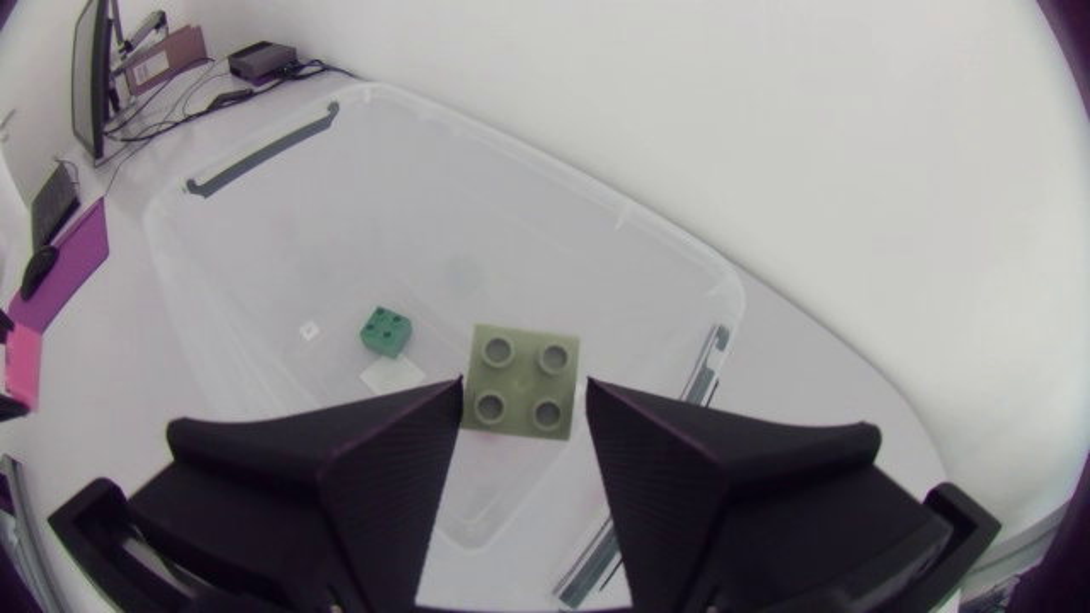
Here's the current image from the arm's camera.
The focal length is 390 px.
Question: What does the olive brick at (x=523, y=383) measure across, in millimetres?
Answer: 35 millimetres.

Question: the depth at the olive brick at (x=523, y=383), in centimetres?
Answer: 12.7 centimetres.

